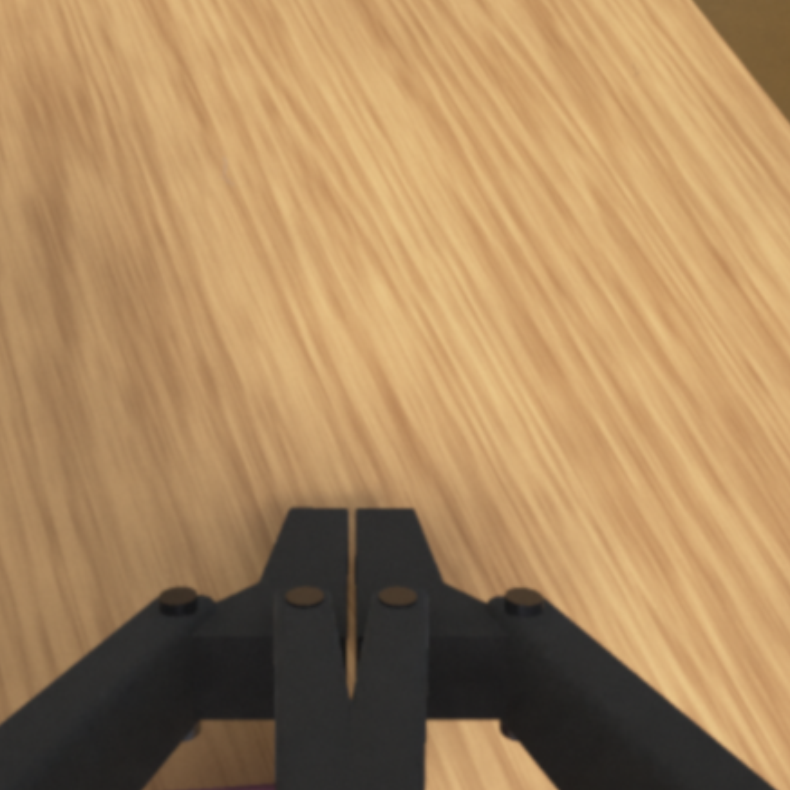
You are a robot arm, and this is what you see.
Which direction, left or right, aligns the end effector with the spot at (785, 131)? Answer: right
Which side would I find the spot at (131, 194) on relative to my fingers, left or right? Answer: left
Figure out the three-component gripper-frame offset to the spot at (378, 143). (Unit: cm) Answer: right by 0.6 centimeters, up by 6.8 centimeters, forward by 6.6 centimeters
What's the camera's distance to the spot at (131, 194) (cm)? Answer: approximately 16.4 centimeters
How far to go forward till I'm level with the spot at (785, 131) (cm)? Answer: approximately 10.5 centimeters
